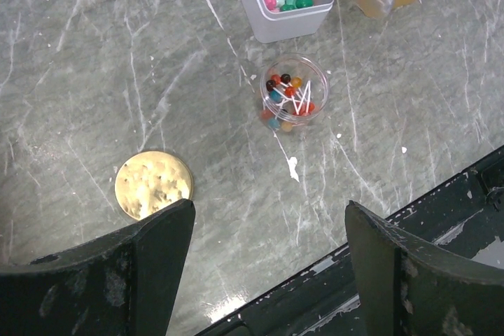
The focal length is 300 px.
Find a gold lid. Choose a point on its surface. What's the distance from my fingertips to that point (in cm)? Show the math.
Where the fingertips would meet: pixel (268, 205), depth ≈ 14.9 cm
Gold lid: pixel (152, 183), depth ≈ 34.2 cm
Ahead = object depth − fingertip depth = 34.2 − 14.9 = 19.3 cm
Right of the fingertips ≈ -13.9 cm
Down from the fingertips ≈ -0.2 cm
Distance = √(ahead² + right² + down²) = √(19.3² + (-13.9)² + (-0.2)²) = 23.8 cm
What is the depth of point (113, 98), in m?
0.356
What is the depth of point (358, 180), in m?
0.423
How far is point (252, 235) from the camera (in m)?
0.375
